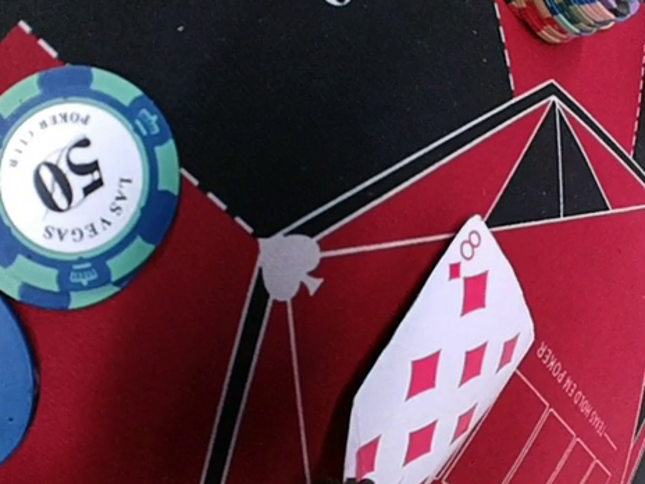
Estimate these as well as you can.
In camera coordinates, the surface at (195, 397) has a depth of 9.5 centimeters.
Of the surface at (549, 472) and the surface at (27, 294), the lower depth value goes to the surface at (27, 294).
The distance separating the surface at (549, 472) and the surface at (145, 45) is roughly 21.0 centimeters.
